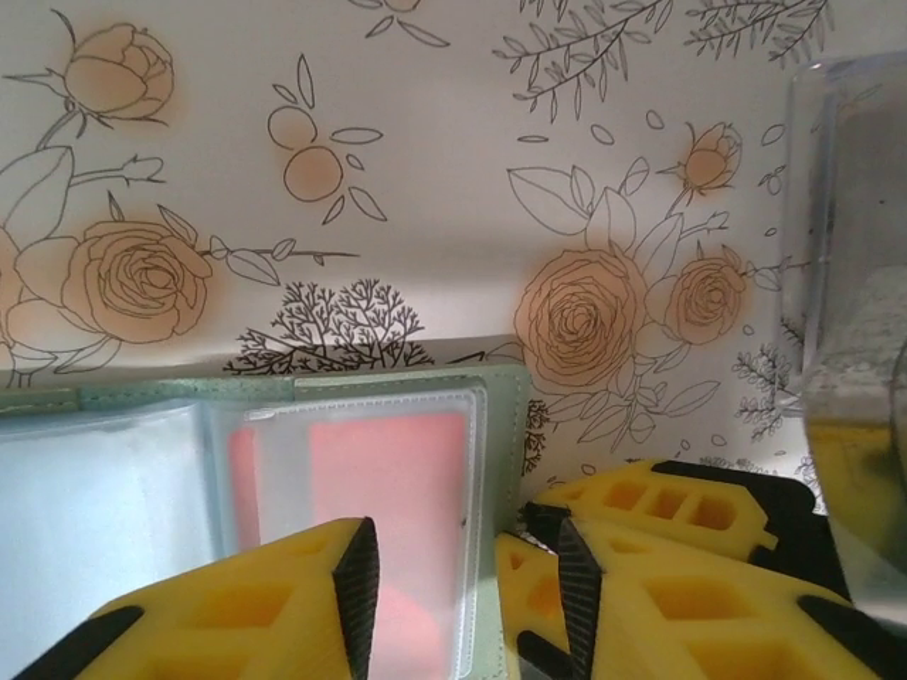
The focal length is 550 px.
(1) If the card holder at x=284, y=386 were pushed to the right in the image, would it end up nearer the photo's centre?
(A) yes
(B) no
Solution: A
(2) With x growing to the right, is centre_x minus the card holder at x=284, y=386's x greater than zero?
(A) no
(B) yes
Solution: B
